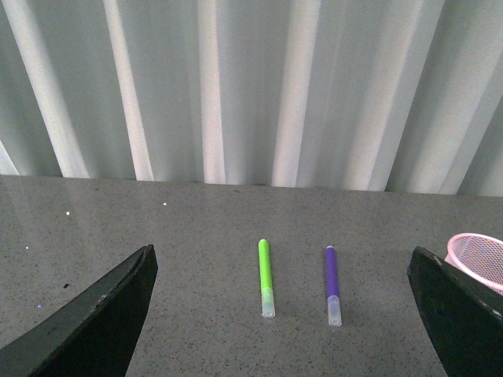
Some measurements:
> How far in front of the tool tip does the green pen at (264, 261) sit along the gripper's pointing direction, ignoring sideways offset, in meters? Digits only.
0.271
